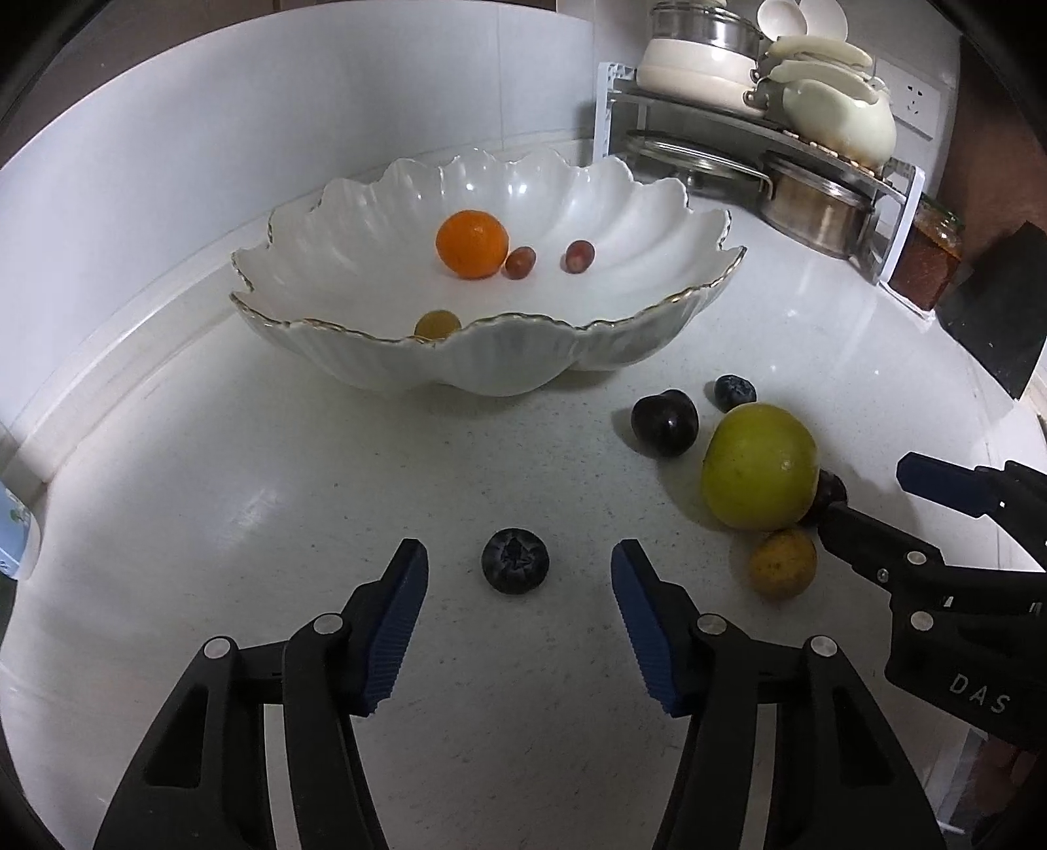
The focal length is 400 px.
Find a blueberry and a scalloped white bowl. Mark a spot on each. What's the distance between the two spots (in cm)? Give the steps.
Blueberry: at (514, 559), depth ≈ 12.6 cm
Scalloped white bowl: at (343, 278), depth ≈ 23.7 cm
Gap across the image ≈ 18.9 cm
Depth gap = 23.7 - 12.6 = 11.1 cm
Straight-line distance = sqrt(gap across the image^2 + depth gap^2) = sqrt(18.9^2 + 11.1^2) = 21.9 cm
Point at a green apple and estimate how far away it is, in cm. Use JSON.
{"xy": [761, 458], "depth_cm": 11.5}
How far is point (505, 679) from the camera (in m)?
0.11
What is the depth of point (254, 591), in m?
0.13
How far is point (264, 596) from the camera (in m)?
0.13
